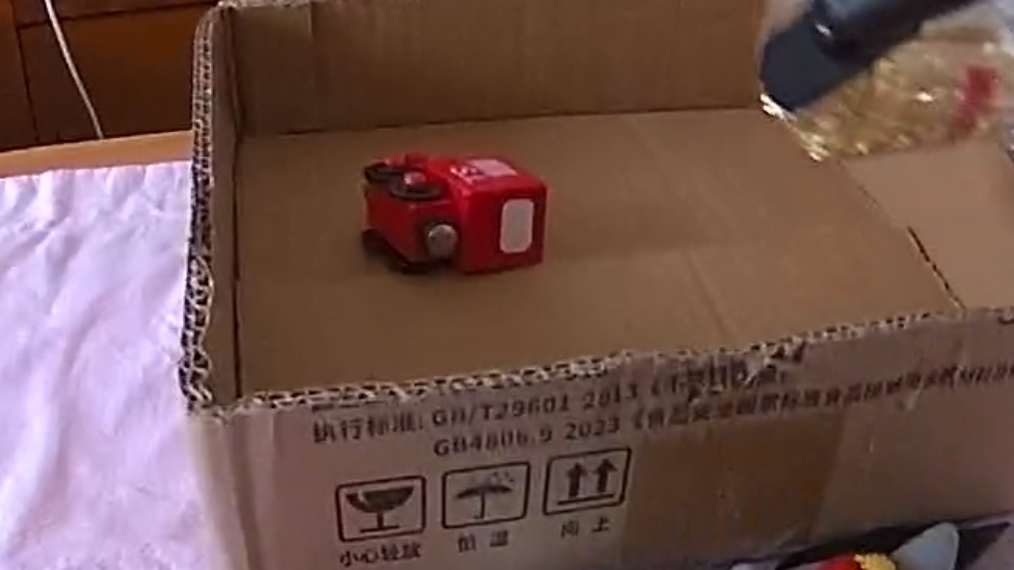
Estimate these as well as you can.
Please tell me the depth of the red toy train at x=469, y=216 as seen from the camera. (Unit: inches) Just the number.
14.5
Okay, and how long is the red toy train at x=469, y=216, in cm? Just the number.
5.9
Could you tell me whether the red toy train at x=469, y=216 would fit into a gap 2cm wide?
no
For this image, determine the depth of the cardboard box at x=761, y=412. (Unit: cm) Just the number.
25.7
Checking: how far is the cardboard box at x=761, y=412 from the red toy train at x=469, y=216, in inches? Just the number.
5.4
